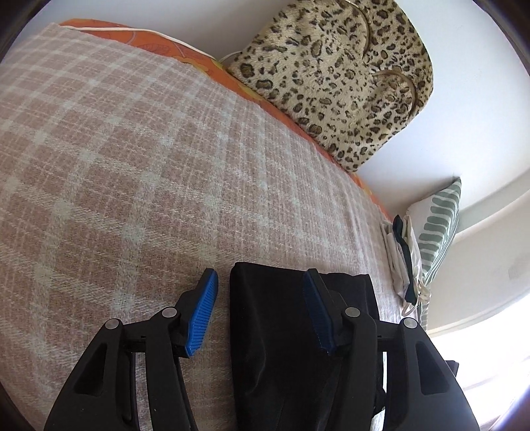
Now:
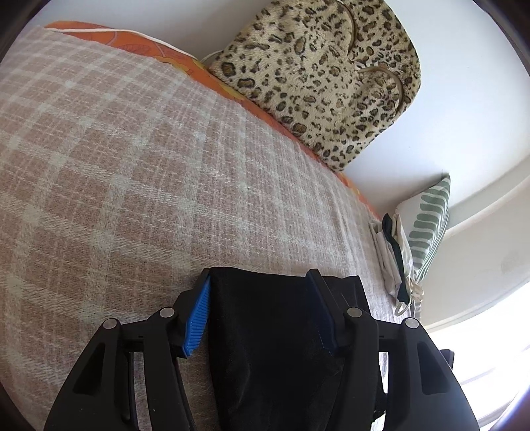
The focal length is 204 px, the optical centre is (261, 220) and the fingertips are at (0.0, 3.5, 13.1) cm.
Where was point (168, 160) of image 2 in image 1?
[195, 159]
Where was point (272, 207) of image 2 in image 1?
[290, 206]
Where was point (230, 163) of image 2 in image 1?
[251, 163]
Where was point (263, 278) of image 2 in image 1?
[279, 272]
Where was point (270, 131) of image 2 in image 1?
[288, 132]
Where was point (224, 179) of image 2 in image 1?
[246, 178]
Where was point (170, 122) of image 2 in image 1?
[194, 123]
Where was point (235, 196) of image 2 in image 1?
[256, 194]
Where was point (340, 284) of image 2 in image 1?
[350, 281]
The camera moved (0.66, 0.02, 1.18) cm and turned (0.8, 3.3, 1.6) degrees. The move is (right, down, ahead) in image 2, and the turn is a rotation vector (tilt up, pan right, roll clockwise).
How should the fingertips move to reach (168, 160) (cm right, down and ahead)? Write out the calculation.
In image 1: (195, 159)
Lens distortion: too large to triangulate
Depth: about 13.6 cm
Right of the camera: about -6.9 cm
Down from the camera: about -4.4 cm
Offset = (right, down, depth) - fingertips = (-6.9, -4.4, 13.6) - (0.0, 3.5, 13.1) = (-6.9, -7.9, 0.5) cm
Between the fingers? no
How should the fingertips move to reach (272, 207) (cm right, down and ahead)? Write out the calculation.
In image 1: (290, 206)
Lens distortion: small
Corrected for the turn = (290, 206) rotated by (-0.8, -3.3, -1.6) degrees = (278, 208)
Shift in x = 278 - 272 = 6 px, too small to triangulate
Depth: about 20.1 cm
Right of the camera = (x - centre x) * depth / focal length = (272 - 261) * 20.1 / 204 = 1.1 cm
Down from the camera = (y - centre y) * depth / focal length = (207 - 220) * 20.1 / 204 = -1.3 cm
Offset = (right, down, depth) - fingertips = (1.1, -1.3, 20.1) - (0.0, 3.5, 13.1) = (1.1, -4.8, 7.0) cm
Between the fingers? no
